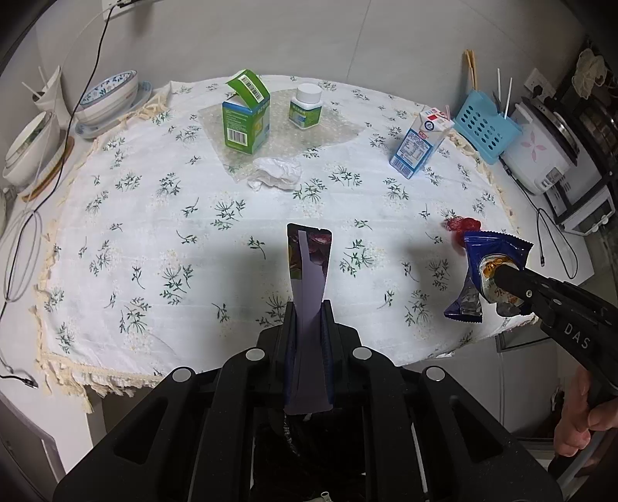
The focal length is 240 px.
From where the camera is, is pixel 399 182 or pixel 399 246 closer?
pixel 399 246

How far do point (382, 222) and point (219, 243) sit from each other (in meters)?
0.199

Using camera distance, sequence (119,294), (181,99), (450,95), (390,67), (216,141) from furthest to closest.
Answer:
(450,95) → (390,67) → (181,99) → (216,141) → (119,294)

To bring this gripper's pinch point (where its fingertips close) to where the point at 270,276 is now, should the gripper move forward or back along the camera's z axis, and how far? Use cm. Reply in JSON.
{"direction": "forward", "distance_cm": 11.0}

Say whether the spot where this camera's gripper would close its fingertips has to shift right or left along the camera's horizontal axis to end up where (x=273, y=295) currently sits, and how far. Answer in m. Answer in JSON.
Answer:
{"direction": "left", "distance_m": 0.033}

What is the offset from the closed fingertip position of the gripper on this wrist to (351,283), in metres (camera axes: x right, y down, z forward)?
(0.048, -0.003, 0.120)

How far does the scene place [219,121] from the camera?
0.330m

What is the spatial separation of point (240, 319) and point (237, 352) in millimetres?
32

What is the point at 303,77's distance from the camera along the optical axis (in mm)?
424

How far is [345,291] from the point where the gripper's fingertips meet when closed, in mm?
121

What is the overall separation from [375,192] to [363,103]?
10.29 inches

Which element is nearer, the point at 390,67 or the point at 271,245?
the point at 271,245

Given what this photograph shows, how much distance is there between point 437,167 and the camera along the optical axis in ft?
1.205

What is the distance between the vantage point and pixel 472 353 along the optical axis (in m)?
1.101

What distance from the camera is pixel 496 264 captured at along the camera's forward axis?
144 mm

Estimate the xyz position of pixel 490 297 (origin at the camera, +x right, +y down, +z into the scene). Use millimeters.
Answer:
(152, 36, 152)

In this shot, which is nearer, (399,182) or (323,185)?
(323,185)

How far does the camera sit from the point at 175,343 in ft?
0.641

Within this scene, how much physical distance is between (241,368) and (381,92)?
0.613m

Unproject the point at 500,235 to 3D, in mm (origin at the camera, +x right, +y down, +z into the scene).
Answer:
(151, -14, 141)

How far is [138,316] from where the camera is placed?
0.645ft

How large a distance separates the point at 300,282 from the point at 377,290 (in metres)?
0.158

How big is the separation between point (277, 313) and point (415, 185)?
28.0 cm

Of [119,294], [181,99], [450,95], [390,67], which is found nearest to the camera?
[119,294]

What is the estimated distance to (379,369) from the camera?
0.070 m

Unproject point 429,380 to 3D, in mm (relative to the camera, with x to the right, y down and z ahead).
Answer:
(40, 41, 61)

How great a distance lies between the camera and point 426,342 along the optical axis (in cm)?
23.3
